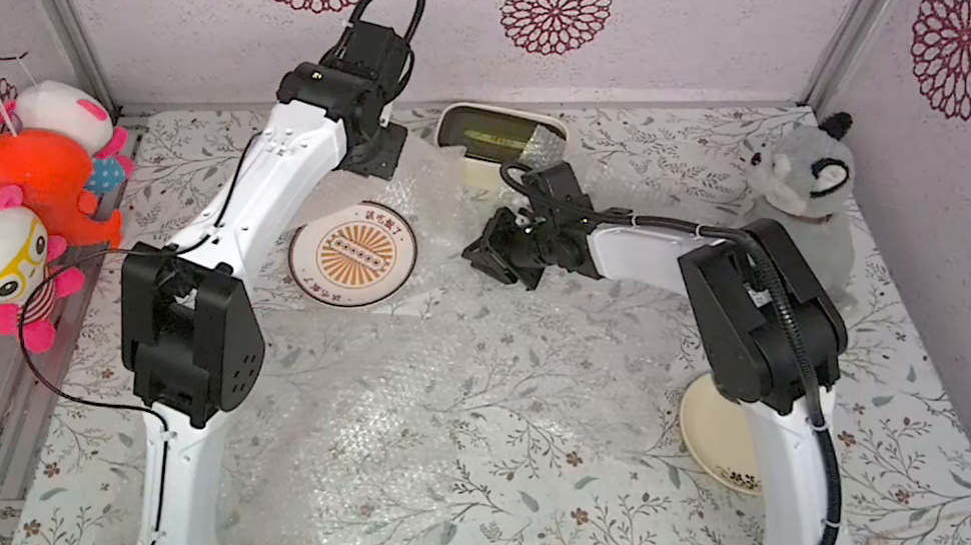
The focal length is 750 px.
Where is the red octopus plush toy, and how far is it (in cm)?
(15, 158), 90.8 cm
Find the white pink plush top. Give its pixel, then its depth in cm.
(52, 105), 95.9 cm
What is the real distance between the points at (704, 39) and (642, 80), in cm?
12.0
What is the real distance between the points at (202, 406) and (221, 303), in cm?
9.7
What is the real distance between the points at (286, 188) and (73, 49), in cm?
73.4
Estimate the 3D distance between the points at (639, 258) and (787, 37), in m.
0.662
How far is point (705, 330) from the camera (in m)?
0.615
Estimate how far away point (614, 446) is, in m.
0.882
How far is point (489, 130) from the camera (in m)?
1.139
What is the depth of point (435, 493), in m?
0.845
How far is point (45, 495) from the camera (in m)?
0.849
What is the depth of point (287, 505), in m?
0.820
